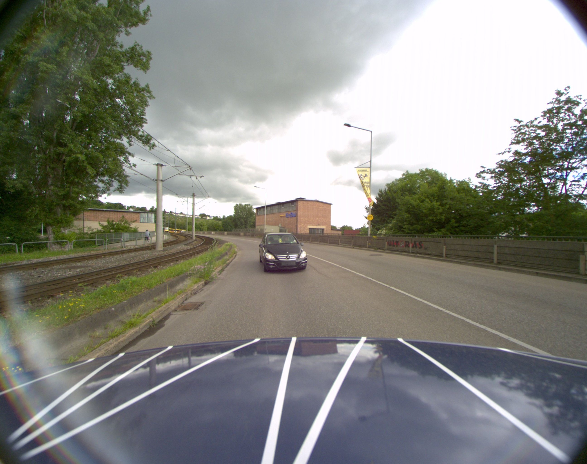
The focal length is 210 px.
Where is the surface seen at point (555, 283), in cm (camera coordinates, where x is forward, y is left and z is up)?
(578, -731, -138)

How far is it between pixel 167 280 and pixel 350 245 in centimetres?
1503

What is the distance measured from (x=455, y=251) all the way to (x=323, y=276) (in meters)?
6.37

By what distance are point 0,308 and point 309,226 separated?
46489 millimetres

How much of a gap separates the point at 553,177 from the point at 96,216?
62.4 meters

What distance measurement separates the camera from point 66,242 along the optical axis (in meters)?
14.1

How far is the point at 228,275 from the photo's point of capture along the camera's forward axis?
8.47 m

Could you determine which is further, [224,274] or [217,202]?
[217,202]

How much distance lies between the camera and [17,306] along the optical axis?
446cm

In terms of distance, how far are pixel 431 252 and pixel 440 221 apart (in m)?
8.17

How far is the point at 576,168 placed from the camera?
36.2ft

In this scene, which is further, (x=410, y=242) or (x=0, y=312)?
(x=410, y=242)

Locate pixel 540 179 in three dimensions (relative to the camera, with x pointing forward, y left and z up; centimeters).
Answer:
(1154, -1375, 307)

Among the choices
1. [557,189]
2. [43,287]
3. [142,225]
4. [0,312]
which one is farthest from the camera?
[142,225]

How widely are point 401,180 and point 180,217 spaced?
2902 inches

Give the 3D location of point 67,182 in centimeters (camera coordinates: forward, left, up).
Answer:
(1694, 1868, 422)

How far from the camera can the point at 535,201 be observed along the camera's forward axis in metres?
12.5

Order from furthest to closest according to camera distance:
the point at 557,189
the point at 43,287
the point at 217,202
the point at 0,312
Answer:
the point at 217,202 → the point at 557,189 → the point at 43,287 → the point at 0,312

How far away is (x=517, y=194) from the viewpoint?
42.0 feet

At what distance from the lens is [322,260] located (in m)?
11.7

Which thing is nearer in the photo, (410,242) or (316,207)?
(410,242)

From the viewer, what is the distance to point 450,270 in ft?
26.7

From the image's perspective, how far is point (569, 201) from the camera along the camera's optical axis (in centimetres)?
1119
